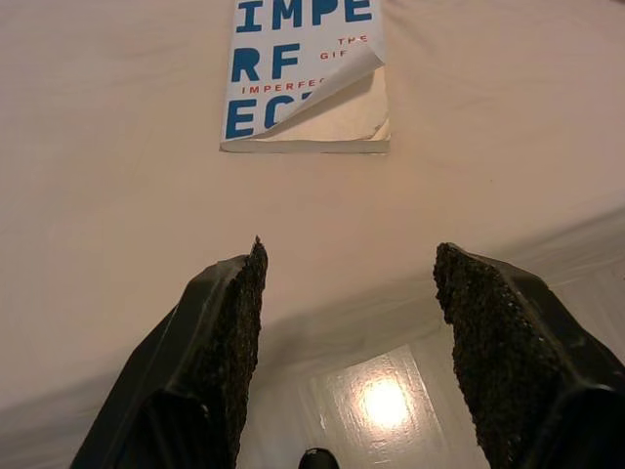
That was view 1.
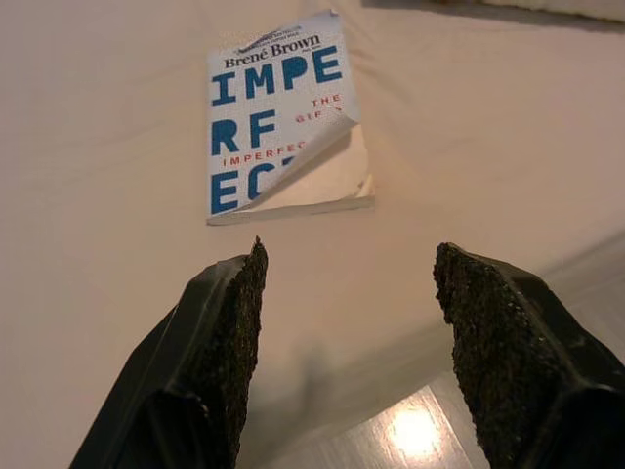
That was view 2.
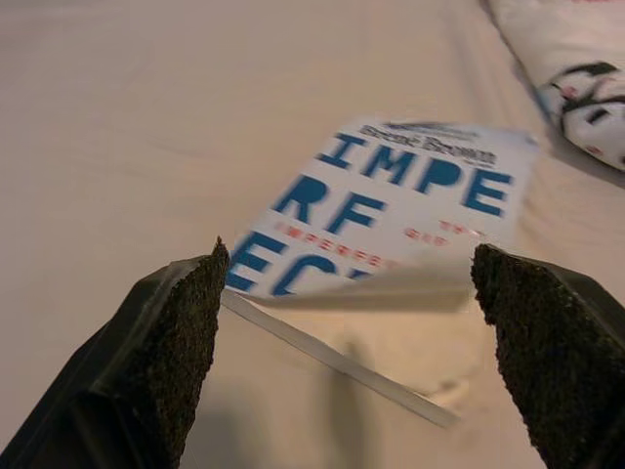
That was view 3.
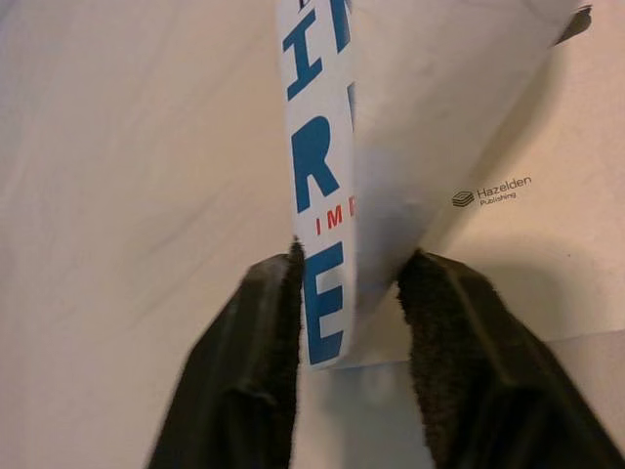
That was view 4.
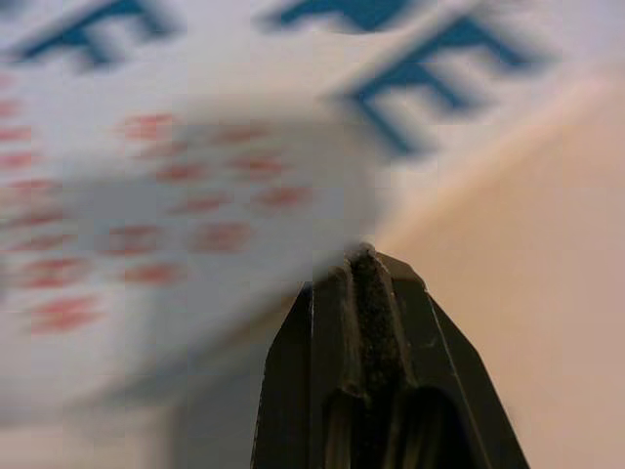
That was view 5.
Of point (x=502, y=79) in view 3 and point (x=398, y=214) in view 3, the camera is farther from point (x=502, y=79) in view 3.
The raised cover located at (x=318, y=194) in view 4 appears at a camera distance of 12.0 cm.
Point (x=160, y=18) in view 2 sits 32.8 cm from the camera.
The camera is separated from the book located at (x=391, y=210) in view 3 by 18.8 cm.
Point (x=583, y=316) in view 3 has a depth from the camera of 6.5 cm.
